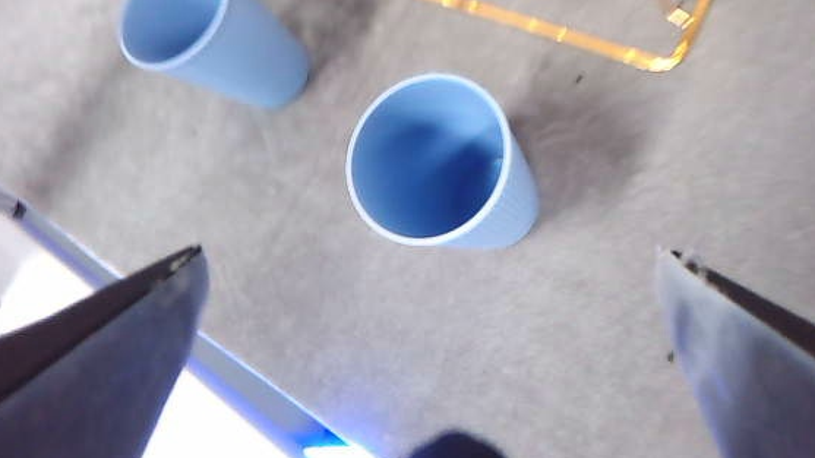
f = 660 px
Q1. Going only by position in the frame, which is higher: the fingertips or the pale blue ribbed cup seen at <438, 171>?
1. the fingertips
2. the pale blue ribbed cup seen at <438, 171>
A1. 2

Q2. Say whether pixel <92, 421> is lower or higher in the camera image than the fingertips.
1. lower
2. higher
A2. 1

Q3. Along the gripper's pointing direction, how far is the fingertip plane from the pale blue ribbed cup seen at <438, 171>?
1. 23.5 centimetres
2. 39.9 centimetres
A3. 1

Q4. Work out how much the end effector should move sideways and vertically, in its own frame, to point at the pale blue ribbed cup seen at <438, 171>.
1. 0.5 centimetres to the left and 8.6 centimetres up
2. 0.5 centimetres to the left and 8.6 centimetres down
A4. 2

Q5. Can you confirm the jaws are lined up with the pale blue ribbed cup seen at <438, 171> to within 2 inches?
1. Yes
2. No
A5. 2

